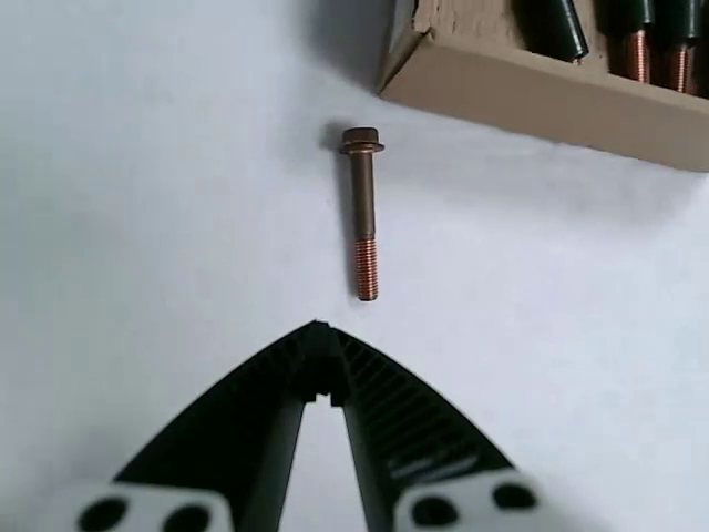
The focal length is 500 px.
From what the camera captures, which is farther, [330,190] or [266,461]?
[330,190]

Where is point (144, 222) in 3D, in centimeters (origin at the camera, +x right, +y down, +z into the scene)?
(-9.2, -1.9, 21.9)

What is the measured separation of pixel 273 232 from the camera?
0.749 feet

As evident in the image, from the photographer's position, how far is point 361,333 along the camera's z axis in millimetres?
233

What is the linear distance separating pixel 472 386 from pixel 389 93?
0.144 metres

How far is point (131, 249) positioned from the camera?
0.217 m

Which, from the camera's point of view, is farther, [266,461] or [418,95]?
[418,95]

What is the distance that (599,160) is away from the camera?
0.259 metres

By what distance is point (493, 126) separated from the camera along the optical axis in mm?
246

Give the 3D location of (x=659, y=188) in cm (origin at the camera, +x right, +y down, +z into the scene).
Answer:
(16.1, -4.0, 26.7)

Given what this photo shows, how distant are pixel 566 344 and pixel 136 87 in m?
0.236

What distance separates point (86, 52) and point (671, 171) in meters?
0.294

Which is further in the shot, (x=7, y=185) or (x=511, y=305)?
(x=511, y=305)

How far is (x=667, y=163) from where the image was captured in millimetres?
263

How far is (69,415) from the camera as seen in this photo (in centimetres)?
21.0

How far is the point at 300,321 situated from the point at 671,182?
211 mm

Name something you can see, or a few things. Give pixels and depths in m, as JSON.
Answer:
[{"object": "copper-coloured metal bolt", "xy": [362, 212], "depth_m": 0.226}, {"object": "open brown cardboard box", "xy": [532, 93], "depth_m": 0.201}]

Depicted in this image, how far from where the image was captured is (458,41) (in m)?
0.176
